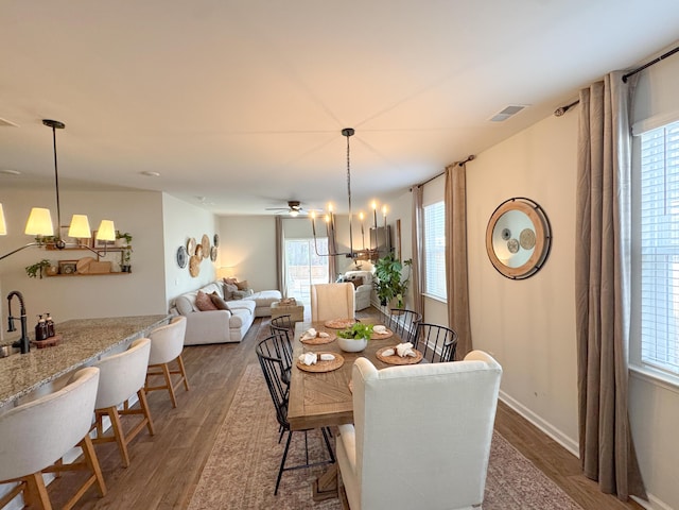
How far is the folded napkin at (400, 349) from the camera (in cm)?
228.1
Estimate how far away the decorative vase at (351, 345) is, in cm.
239.8
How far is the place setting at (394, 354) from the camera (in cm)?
225.0
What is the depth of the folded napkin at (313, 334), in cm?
279.9
